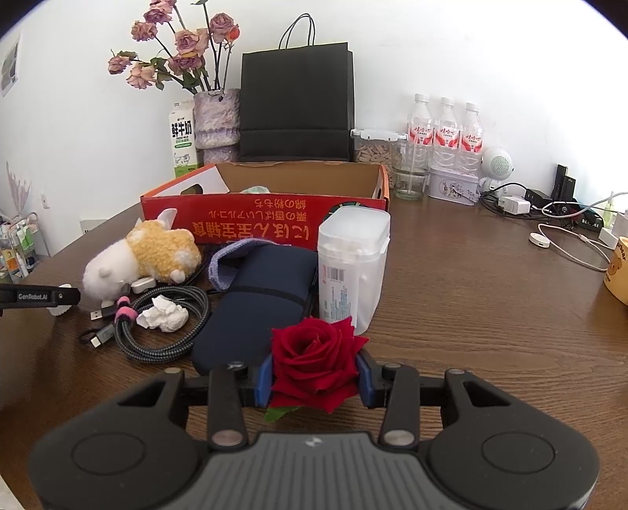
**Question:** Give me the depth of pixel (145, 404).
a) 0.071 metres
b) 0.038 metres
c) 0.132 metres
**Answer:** a

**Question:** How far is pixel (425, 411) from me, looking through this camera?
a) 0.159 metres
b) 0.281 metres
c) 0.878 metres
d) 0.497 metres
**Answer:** a

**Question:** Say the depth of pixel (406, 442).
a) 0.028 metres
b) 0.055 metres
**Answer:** b

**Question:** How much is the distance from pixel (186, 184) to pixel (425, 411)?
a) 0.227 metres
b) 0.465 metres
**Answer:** b

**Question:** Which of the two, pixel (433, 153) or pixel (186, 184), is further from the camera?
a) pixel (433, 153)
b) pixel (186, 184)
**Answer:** a

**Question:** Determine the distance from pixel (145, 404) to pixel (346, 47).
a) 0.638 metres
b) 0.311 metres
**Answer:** a

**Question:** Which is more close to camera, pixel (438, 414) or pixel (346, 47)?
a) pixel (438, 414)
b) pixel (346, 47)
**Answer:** a

